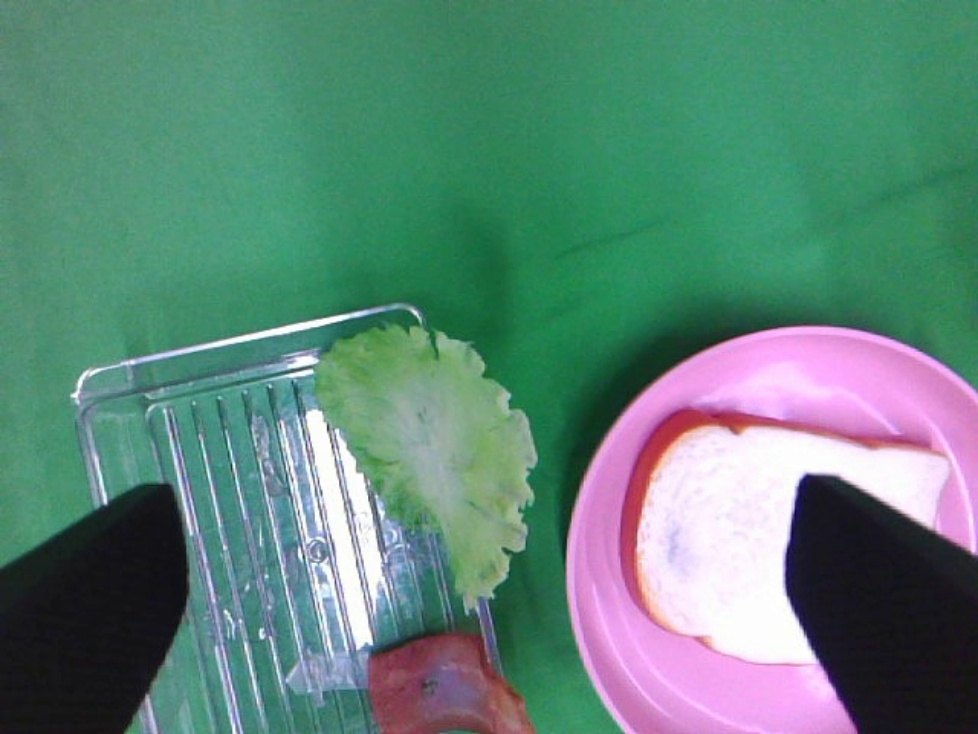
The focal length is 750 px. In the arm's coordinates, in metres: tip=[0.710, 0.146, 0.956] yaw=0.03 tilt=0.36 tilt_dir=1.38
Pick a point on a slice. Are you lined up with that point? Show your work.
Slice: pixel (714, 477)
Where the gripper would land: (442, 414)
Error right in the image ≈ 0.117 m
Error up in the image ≈ -0.031 m
Image right, in the arm's axes = (cos(yaw), sin(yaw)) = (cos(0.03), sin(0.03)) = (1.000, 0.030)
Image up, in the arm's axes = (-sin(yaw), cos(yaw)) = (-0.030, 1.000)
Move = error right × image right + error up × image up = 0.117 × (1.000, 0.030) + (-0.031) × (-0.030, 1.000) = (0.118, -0.027) m
Target = tip + move = (0.710, 0.146) + (0.118, -0.027) = (0.828, 0.119) m
Distance to move = √(0.118² + (-0.027)²) = 0.121 m
Lined up (within 0.02 m)? 0.121 ≥ 0.02, so no
